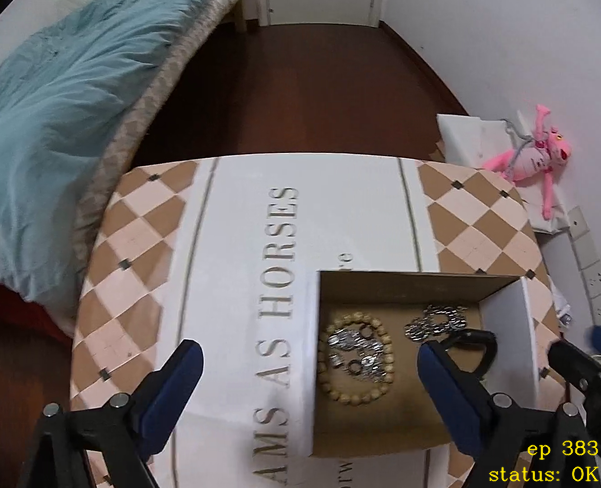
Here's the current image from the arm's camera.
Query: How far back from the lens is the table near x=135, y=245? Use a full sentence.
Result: Looking through the camera, the table near x=135, y=245 is about 27.1 centimeters away.
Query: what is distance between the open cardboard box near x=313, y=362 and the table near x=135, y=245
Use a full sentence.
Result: The straight-line distance between the open cardboard box near x=313, y=362 and the table near x=135, y=245 is 23.7 centimeters.
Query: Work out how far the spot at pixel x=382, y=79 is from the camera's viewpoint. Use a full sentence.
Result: The z-distance from the camera to the spot at pixel x=382, y=79 is 124.1 centimeters.
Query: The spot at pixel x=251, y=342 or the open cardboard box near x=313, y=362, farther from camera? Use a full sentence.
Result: Between the spot at pixel x=251, y=342 and the open cardboard box near x=313, y=362, the greater distance from the camera belongs to the spot at pixel x=251, y=342.
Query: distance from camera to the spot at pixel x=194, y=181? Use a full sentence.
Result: From the viewpoint of this photo, the spot at pixel x=194, y=181 is 31.0 centimeters away.
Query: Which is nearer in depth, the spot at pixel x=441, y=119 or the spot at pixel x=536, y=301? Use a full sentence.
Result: Of the spot at pixel x=441, y=119 and the spot at pixel x=536, y=301, the camera is closer to the spot at pixel x=536, y=301.
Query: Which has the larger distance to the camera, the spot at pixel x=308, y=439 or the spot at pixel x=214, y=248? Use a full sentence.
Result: Seen from the camera, of the spot at pixel x=308, y=439 and the spot at pixel x=214, y=248 the further one is the spot at pixel x=214, y=248.
